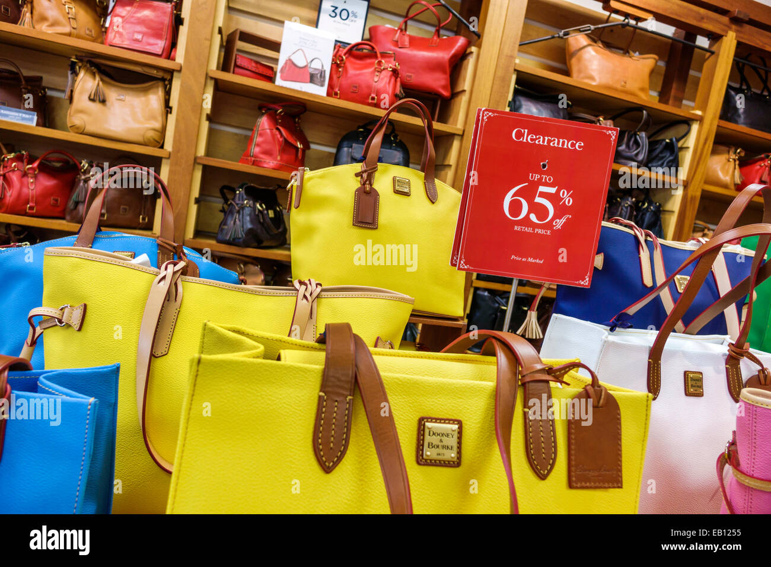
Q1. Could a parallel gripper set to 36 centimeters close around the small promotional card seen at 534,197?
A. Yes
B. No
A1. A

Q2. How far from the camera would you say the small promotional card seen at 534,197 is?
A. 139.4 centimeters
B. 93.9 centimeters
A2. B

